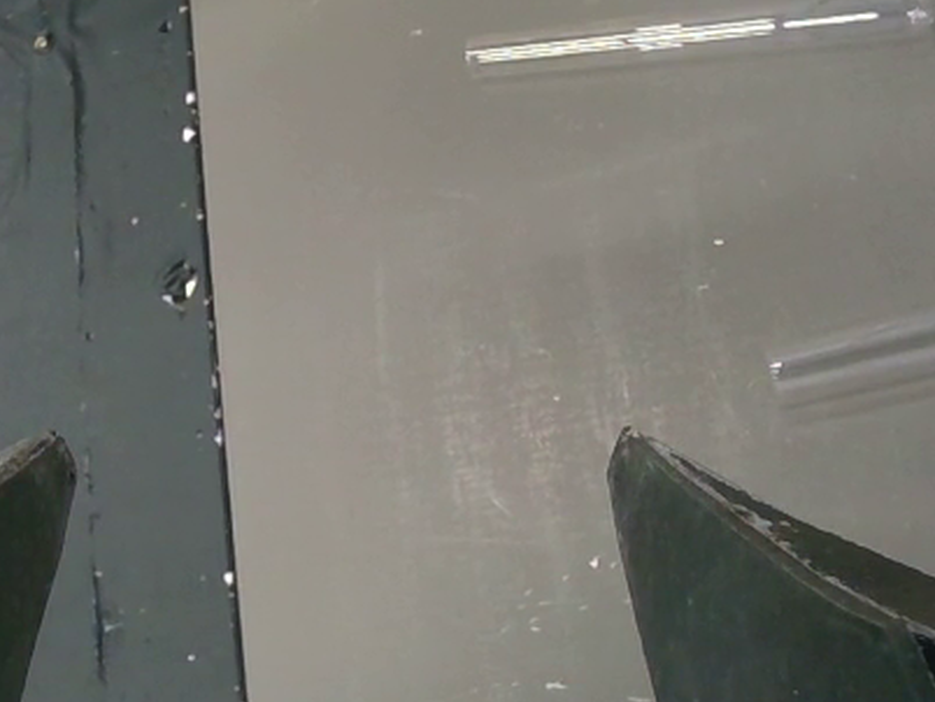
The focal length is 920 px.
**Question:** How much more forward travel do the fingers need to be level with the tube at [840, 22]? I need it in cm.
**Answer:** 19 centimetres.

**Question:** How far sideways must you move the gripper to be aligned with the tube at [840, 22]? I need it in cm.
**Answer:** Right: 16 centimetres.

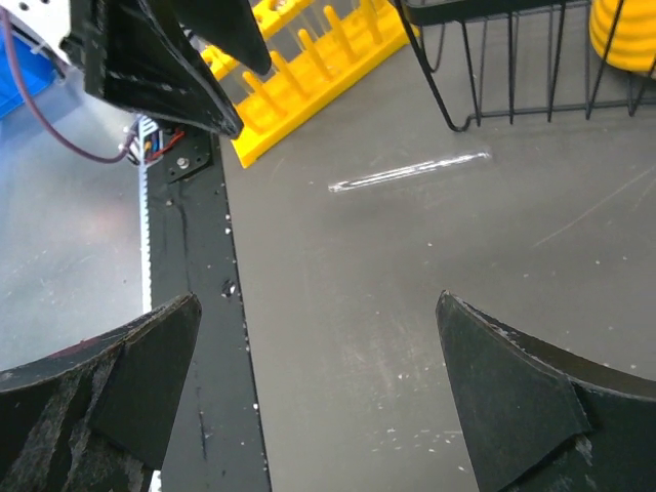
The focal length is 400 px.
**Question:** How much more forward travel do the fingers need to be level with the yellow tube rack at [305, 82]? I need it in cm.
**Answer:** 34 centimetres.

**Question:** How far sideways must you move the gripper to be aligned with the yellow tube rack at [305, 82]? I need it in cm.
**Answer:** Left: 2 centimetres.

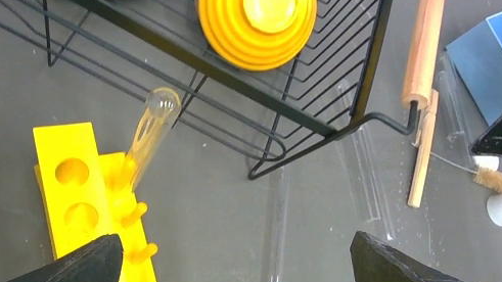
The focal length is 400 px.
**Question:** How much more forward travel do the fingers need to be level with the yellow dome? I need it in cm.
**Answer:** 29 centimetres.

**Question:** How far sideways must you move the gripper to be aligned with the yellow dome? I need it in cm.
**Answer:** Right: 2 centimetres.

